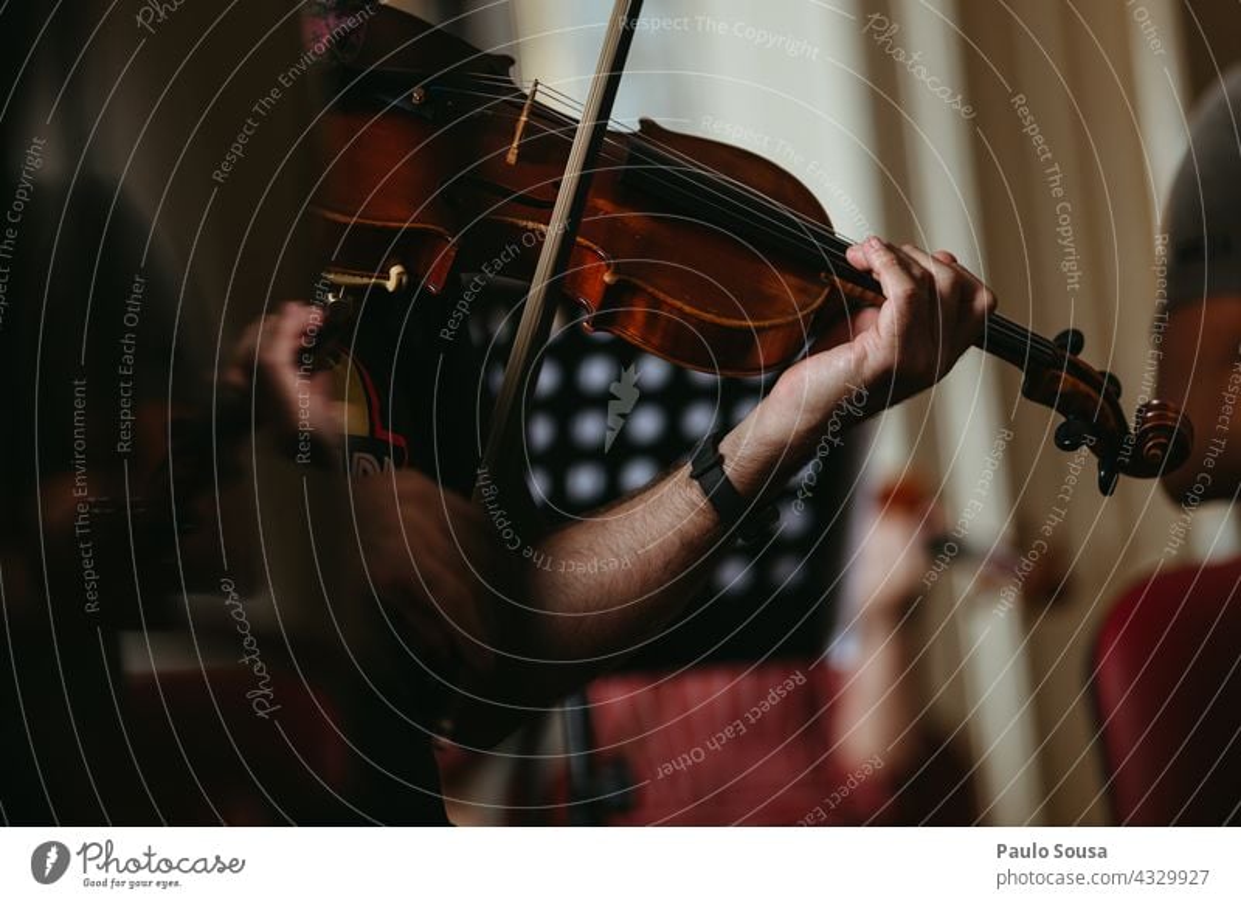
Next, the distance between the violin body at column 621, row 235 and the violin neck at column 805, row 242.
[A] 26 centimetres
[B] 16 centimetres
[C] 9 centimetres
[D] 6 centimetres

[C]

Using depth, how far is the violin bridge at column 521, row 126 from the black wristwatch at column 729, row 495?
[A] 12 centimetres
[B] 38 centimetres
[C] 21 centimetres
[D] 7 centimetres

[C]

